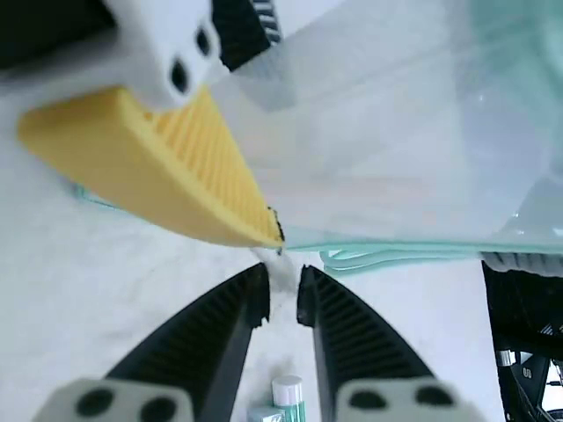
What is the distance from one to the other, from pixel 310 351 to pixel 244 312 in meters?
0.187

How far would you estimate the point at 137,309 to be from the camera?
20.8cm

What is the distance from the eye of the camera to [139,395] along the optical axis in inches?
2.82

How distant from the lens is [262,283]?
126 millimetres

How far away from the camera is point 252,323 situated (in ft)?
0.402

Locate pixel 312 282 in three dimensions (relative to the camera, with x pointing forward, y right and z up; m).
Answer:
(0.142, 0.008, -0.026)

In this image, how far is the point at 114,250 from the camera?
0.205 m

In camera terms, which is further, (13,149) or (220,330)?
(13,149)

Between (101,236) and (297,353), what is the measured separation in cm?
15.2

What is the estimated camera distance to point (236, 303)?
0.110 m

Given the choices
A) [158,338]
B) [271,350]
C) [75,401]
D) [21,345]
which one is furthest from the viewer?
[271,350]

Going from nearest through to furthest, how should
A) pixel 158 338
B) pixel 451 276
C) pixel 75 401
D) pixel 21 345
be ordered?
pixel 75 401
pixel 158 338
pixel 21 345
pixel 451 276

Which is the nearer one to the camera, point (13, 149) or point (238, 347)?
point (238, 347)

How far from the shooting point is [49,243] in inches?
7.31

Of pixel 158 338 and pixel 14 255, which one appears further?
pixel 14 255

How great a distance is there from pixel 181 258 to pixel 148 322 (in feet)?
0.124

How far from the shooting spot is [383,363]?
10.0cm

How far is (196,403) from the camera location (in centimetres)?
7.5

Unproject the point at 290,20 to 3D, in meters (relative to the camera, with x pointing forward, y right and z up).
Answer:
(0.315, 0.001, 0.151)

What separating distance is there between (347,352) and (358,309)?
0.076ft

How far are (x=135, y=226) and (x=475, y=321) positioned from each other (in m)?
0.394

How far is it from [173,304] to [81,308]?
0.047 meters

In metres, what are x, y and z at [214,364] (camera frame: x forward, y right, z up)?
(0.086, -0.016, -0.033)
